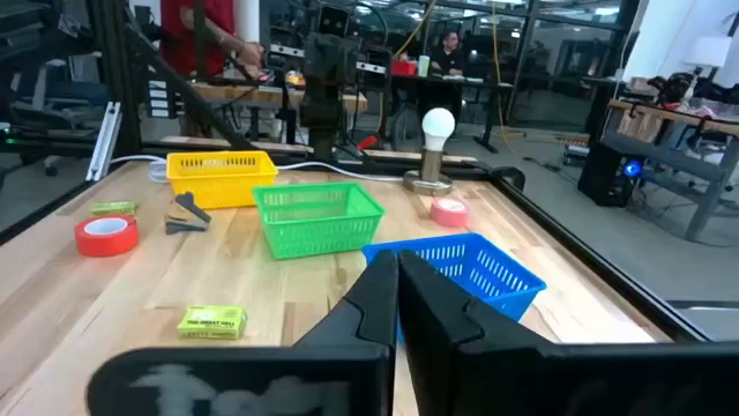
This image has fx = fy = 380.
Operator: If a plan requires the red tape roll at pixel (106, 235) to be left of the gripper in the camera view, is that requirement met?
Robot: yes
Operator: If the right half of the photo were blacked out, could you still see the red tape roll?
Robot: yes
